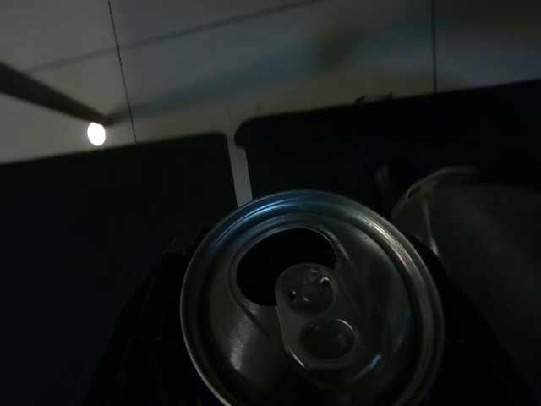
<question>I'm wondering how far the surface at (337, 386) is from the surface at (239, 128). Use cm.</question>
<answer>~53.0 cm.</answer>
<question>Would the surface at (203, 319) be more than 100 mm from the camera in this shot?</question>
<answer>No.</answer>
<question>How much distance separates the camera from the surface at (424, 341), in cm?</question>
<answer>~6.8 cm.</answer>
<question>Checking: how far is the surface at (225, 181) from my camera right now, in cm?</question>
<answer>~55.9 cm.</answer>
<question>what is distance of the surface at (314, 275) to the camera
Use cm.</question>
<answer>~7.6 cm.</answer>
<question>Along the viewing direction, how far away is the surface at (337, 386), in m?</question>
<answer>~0.064 m.</answer>
